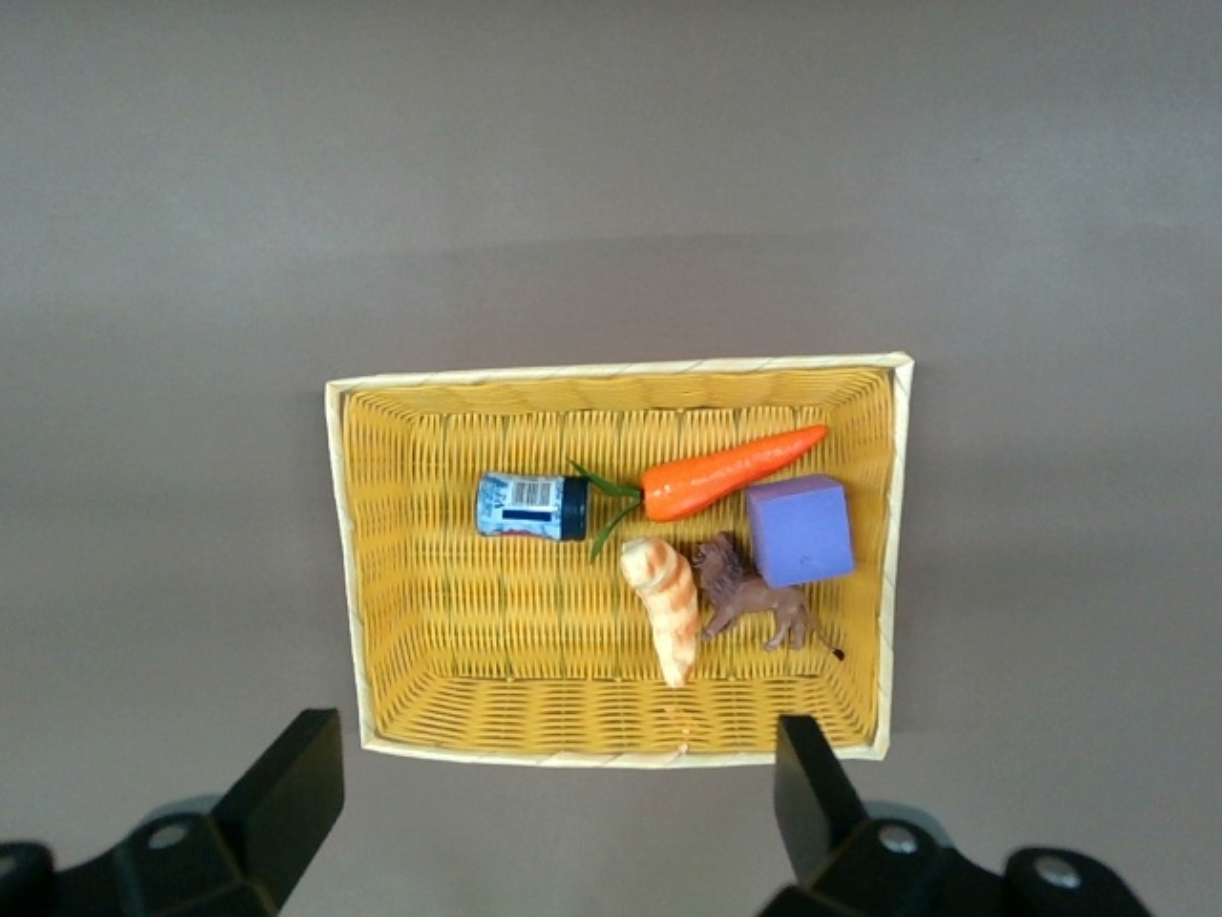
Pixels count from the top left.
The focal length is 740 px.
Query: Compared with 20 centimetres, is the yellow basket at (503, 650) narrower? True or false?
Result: False.
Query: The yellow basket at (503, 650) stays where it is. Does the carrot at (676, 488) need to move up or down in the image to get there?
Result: down
